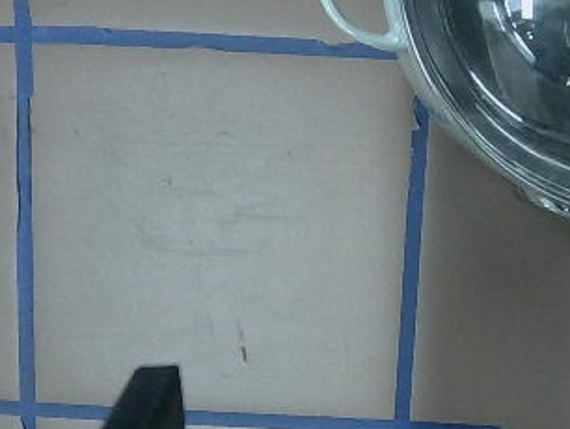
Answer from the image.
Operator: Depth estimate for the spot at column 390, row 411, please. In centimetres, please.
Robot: 55.4 centimetres or so.
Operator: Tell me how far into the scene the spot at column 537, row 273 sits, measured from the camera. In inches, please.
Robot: Roughly 20.6 inches.
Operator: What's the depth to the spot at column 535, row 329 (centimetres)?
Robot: Roughly 53.2 centimetres from the viewpoint.
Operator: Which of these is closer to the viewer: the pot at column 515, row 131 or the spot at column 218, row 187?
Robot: That would be the pot at column 515, row 131.
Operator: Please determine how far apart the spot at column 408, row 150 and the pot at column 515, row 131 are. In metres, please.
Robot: roughly 0.125 metres
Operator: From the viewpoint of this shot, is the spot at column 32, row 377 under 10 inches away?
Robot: No
